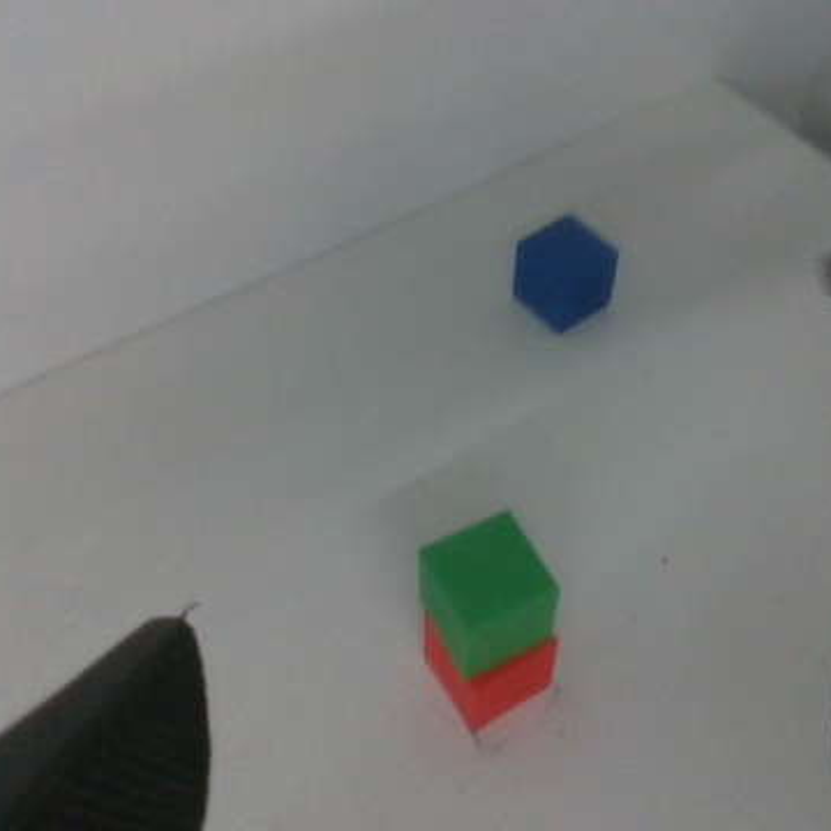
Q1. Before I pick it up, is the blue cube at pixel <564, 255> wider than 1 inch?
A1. Yes.

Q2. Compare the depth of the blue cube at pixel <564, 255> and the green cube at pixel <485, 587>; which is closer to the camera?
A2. green cube

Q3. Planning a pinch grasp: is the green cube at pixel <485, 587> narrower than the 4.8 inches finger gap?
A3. Yes.

